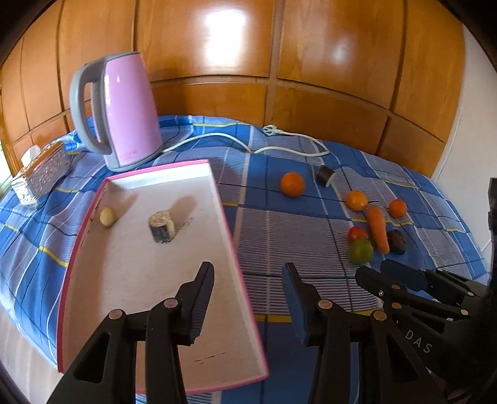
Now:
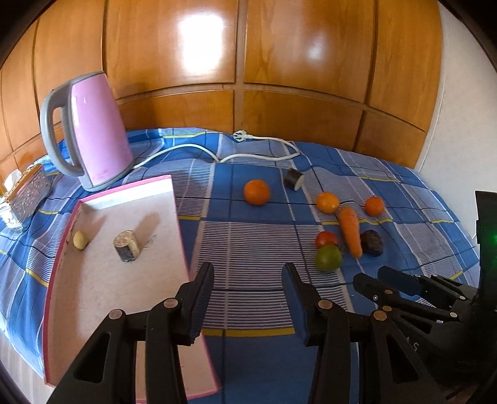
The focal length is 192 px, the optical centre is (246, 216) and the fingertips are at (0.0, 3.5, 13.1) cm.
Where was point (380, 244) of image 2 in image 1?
[404, 243]
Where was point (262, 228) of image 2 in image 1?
[298, 219]
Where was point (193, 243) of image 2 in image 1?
[233, 228]
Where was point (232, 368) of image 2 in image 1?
[273, 354]
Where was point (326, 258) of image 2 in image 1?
[359, 252]
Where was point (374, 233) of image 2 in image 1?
[398, 233]
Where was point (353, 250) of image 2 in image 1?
[380, 246]
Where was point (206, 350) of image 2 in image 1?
[256, 333]
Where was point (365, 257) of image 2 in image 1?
[390, 254]
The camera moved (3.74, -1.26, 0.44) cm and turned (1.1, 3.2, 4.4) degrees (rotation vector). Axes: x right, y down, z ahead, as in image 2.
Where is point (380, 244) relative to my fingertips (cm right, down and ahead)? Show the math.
Same point in image 1: (404, 243)
Lens distortion: too large to triangulate
Depth by eye ≈ 22.5 cm
Right of the camera ≈ 19.3 cm
Down from the camera ≈ 4.0 cm
From the fingertips = (right, down, depth) - fingertips = (19.3, 4.0, 22.5) - (0.0, 3.5, 13.1) = (19.3, 0.5, 9.4) cm
Between the fingers? no
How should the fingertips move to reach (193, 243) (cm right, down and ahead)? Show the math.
Same point in image 1: (233, 228)
Lens distortion: too large to triangulate
Depth by eye ≈ 23.1 cm
Right of the camera ≈ -6.7 cm
Down from the camera ≈ 3.4 cm
From the fingertips = (right, down, depth) - fingertips = (-6.7, 3.4, 23.1) - (0.0, 3.5, 13.1) = (-6.7, -0.1, 10.0) cm
Between the fingers? no
